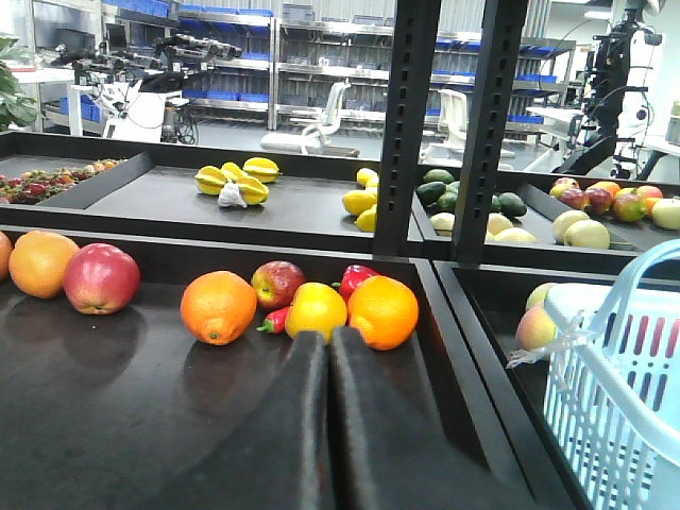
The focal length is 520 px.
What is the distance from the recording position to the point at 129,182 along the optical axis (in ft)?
4.653

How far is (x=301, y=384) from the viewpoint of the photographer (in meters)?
0.090

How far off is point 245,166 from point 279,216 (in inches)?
13.45

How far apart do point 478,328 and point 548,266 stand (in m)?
0.362

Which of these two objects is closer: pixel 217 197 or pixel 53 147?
pixel 217 197

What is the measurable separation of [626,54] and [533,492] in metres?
2.344

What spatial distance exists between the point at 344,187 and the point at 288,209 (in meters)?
0.310

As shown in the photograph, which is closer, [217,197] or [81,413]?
[81,413]

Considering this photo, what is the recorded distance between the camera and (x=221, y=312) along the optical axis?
2.114ft

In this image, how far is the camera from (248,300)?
67.3 cm

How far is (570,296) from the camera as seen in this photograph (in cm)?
52.5

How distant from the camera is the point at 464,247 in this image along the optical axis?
33.03 inches

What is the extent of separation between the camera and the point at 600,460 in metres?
0.425

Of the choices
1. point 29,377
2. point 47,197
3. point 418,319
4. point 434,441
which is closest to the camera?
point 434,441

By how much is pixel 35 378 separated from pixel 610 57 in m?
2.519

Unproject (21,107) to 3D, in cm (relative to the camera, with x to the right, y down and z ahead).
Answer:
(-136.1, -56.4, 236.8)

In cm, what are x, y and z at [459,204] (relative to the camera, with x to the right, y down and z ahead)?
(21.3, -4.7, 84.2)

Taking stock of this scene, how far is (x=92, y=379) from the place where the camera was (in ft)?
1.942

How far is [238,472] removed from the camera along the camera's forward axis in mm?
66

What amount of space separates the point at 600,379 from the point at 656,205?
1.178m

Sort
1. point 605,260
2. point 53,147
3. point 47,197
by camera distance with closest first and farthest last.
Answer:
point 605,260 → point 47,197 → point 53,147

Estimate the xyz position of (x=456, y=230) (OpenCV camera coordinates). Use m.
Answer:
(0.211, -0.006, 0.856)

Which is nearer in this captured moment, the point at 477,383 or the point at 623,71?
the point at 477,383
